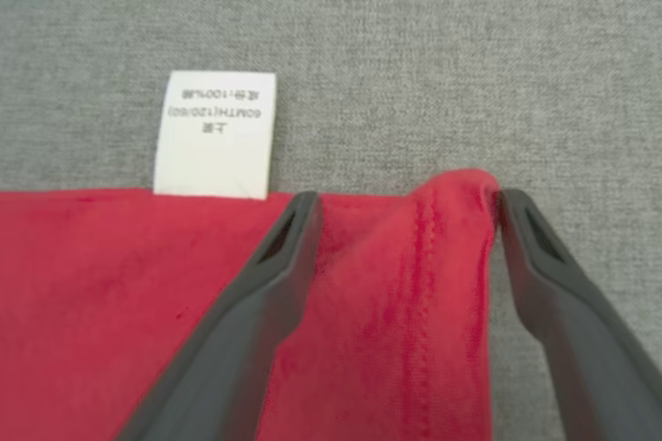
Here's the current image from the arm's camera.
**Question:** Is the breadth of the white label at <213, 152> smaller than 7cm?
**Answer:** Yep

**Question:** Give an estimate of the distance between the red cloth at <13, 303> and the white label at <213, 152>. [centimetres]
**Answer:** About 5.8cm apart.

